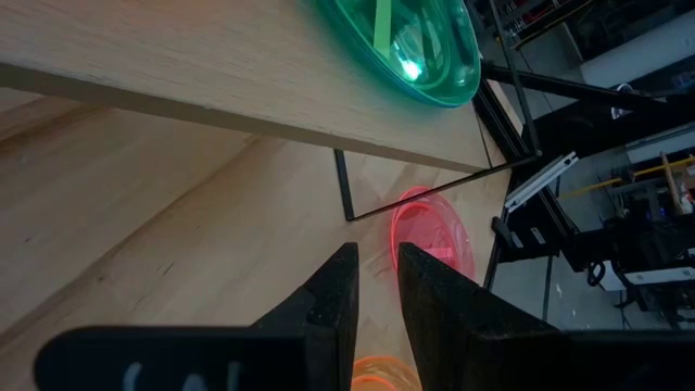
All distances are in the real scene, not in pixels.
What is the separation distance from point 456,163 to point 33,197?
0.789 ft

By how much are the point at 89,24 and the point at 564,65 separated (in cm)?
536.0

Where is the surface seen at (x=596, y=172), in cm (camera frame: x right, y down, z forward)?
(306.1, -33.6, 432.3)

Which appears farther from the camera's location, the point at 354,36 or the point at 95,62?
the point at 354,36

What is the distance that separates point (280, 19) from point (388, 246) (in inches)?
10.78

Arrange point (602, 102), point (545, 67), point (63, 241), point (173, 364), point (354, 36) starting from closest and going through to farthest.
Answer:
point (173, 364) < point (354, 36) < point (63, 241) < point (602, 102) < point (545, 67)

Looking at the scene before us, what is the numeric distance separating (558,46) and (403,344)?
17.636 feet

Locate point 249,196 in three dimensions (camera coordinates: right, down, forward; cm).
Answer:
(-8.0, -0.3, 27.9)

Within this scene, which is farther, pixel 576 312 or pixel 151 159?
pixel 576 312

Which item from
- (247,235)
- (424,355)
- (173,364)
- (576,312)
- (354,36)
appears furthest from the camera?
(576,312)

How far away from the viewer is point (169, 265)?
225 mm

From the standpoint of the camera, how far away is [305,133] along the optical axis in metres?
0.142

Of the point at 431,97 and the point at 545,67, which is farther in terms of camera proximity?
the point at 545,67

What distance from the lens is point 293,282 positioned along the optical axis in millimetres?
286

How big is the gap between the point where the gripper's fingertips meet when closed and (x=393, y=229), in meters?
0.277

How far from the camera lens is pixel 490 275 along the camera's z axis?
1.701 feet

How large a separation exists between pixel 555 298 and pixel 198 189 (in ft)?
11.266

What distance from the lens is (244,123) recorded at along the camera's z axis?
12.5 centimetres

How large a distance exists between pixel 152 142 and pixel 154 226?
58 millimetres

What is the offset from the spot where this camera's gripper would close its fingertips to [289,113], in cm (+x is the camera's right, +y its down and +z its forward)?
(-3.3, -5.2, 2.5)

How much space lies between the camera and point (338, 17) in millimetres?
161

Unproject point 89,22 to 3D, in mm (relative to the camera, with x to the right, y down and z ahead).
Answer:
(-71, -48, 94)

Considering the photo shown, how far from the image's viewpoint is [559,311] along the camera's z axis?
2.966m

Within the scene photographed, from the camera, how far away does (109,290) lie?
19.9 centimetres

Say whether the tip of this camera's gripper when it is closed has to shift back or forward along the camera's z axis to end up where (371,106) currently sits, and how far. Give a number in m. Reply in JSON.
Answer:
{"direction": "forward", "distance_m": 0.063}

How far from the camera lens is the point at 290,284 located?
28.3cm

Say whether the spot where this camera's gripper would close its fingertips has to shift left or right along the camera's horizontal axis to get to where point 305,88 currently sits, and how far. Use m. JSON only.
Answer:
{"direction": "left", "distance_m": 0.028}
